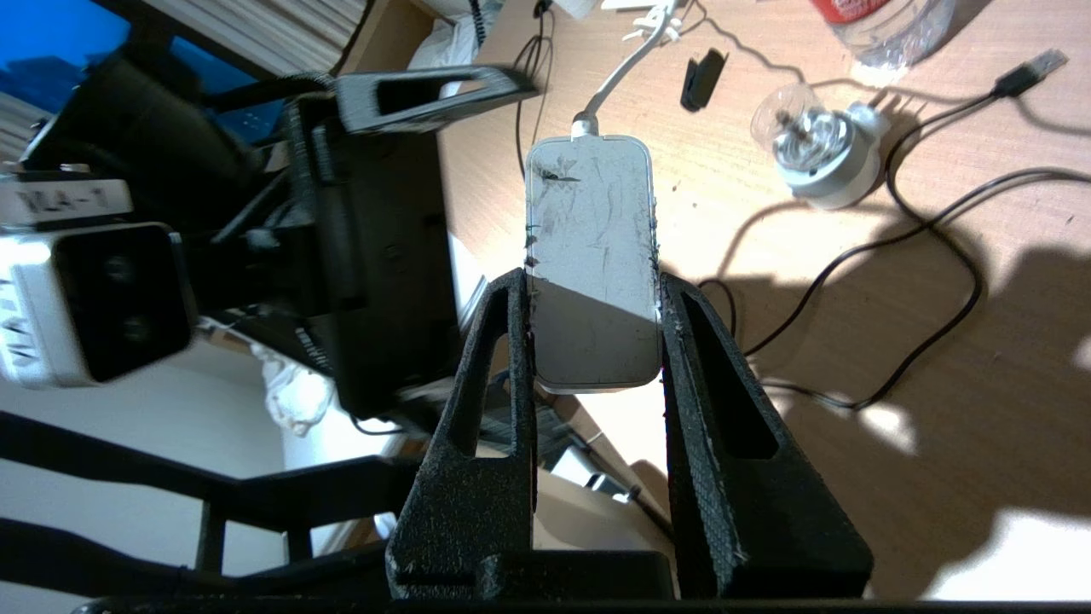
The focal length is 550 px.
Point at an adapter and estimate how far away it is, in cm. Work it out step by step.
Location: (594, 257)
Edges: (585, 134), (597, 391)
Size in the image = sqrt((597 - 585)**2 + (391 - 134)**2) = 257 px
Physical size ~ 5.5 cm
Depth = focal length * physical size / size in the image = 550 * 5.5 / 257 = 11.8 cm
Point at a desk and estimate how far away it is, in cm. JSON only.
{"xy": [938, 408], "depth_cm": 30.0}
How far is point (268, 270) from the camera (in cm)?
20.6
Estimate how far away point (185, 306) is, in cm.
18.8
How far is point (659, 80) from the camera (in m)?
0.654
